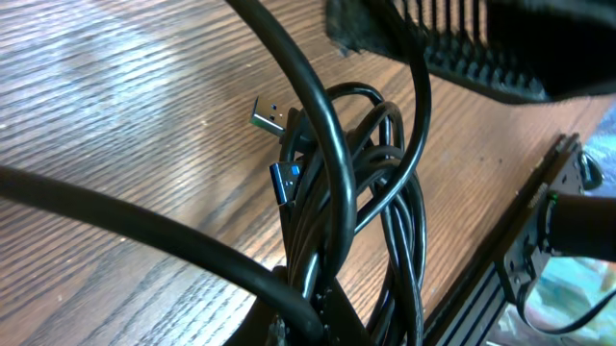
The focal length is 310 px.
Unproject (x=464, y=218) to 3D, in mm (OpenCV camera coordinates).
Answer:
(149, 43, 299)

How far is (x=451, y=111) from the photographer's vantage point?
0.932 feet

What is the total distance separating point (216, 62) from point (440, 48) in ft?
0.378

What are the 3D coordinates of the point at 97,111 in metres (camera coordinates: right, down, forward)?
(-0.095, -0.028, 0.139)

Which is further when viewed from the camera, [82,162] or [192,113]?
[192,113]

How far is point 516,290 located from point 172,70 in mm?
348

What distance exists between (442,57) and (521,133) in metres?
0.323

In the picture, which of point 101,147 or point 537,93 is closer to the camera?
point 537,93

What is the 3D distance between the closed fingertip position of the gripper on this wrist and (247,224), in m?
0.092

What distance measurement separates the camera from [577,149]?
398mm

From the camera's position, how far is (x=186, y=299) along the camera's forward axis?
163mm

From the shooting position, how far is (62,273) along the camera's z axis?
134mm

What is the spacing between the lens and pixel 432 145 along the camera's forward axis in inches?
10.65

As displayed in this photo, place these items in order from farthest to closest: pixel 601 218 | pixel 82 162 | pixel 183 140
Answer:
pixel 601 218 > pixel 183 140 > pixel 82 162

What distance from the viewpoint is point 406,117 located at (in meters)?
0.250

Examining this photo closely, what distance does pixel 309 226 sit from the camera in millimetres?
98

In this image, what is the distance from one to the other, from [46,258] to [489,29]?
0.625 ft

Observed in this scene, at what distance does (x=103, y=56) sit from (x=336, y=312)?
0.487ft

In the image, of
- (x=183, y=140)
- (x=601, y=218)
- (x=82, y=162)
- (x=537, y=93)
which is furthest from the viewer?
(x=601, y=218)

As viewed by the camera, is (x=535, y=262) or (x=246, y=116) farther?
(x=535, y=262)

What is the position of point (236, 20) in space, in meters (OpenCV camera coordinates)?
(-0.040, -0.085, 0.173)

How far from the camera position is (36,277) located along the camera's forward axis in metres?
0.129

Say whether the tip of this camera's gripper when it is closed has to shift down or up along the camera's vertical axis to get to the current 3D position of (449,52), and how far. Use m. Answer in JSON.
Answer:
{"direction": "up", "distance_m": 0.074}

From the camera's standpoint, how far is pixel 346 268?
222 mm

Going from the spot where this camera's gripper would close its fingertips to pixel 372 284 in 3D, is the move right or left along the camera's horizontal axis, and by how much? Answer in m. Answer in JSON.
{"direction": "right", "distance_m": 0.049}

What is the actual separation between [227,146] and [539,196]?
1.097ft

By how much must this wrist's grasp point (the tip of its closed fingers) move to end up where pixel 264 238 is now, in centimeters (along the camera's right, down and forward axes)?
(-2.6, 0.5, 9.1)
